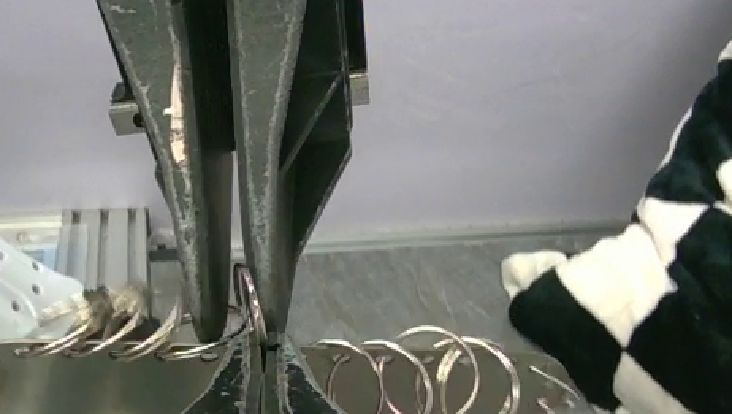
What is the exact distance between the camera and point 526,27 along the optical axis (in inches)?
28.43

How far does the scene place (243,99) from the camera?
0.489 ft

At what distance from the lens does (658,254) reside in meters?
0.561

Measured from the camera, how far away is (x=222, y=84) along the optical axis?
18.4 cm

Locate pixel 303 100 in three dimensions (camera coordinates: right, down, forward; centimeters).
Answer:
(-1.6, -2.6, 16.9)

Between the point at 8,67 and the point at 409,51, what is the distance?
1.252 ft

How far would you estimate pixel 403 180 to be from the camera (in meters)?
0.796

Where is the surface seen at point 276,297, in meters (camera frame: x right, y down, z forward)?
(-0.020, 0.020, 0.146)

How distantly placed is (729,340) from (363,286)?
1.031 ft

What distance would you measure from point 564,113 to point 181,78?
0.701 metres

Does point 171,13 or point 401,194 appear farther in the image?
point 401,194

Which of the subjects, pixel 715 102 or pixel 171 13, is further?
pixel 715 102

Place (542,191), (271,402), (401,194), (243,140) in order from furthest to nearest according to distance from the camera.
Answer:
1. (542,191)
2. (401,194)
3. (243,140)
4. (271,402)

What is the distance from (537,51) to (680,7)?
147 millimetres

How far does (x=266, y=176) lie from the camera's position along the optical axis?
14.8 cm

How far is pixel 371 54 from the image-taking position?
2.279 feet

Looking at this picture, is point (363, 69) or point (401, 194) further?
point (401, 194)

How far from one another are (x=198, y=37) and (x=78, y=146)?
0.554 metres

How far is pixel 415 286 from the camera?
69.9 centimetres

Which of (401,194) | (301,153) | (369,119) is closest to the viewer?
(301,153)

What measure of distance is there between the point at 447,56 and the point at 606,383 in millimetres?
345

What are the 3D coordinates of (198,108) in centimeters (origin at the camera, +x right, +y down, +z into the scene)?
(-3.9, -2.3, 15.6)

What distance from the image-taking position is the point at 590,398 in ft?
1.994
